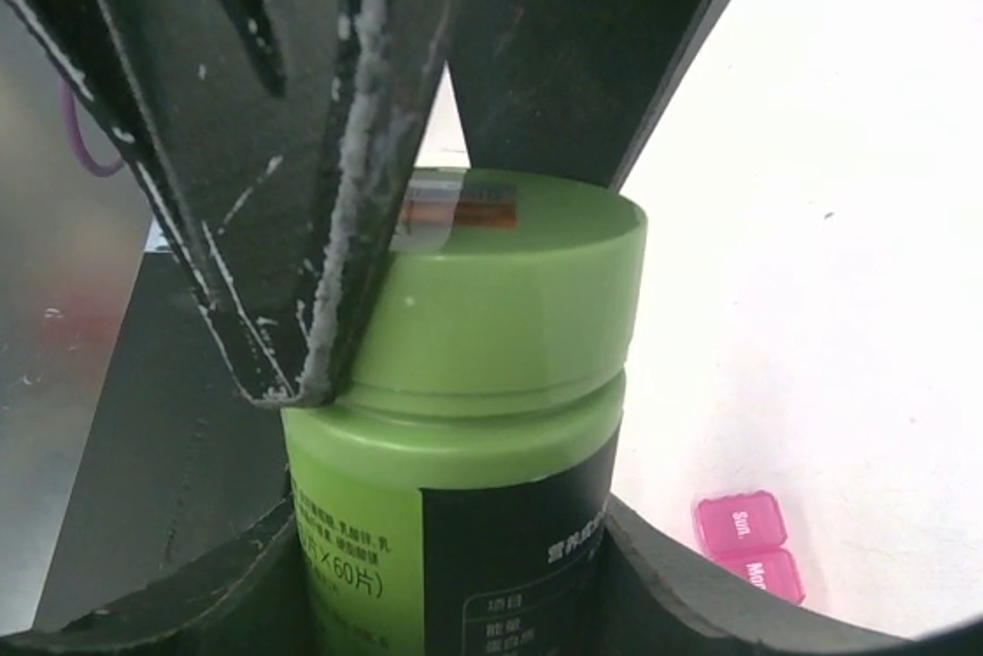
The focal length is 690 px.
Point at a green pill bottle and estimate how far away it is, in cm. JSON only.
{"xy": [451, 477], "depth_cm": 8.3}
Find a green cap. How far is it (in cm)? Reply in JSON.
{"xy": [505, 311], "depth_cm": 7.4}
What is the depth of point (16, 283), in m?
0.453
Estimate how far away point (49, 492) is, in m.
0.397
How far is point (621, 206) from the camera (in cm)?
9.2
